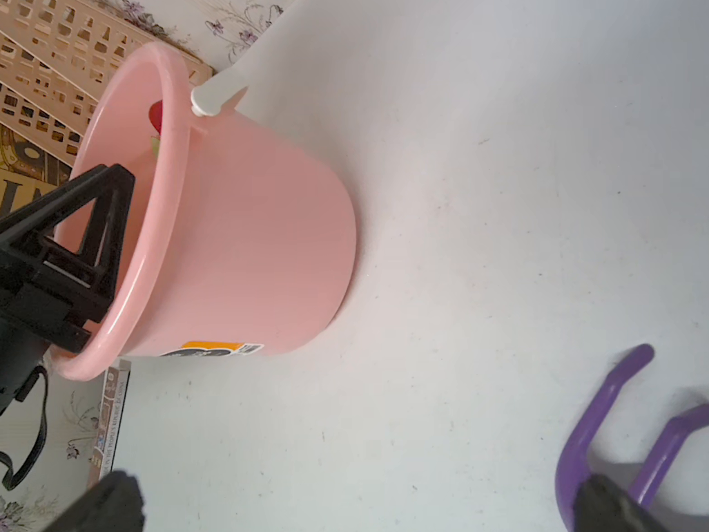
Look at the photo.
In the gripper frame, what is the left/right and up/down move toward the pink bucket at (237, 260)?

Left: 7.1 cm; down: 5.9 cm.

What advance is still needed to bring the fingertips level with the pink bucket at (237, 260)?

19.5 cm.

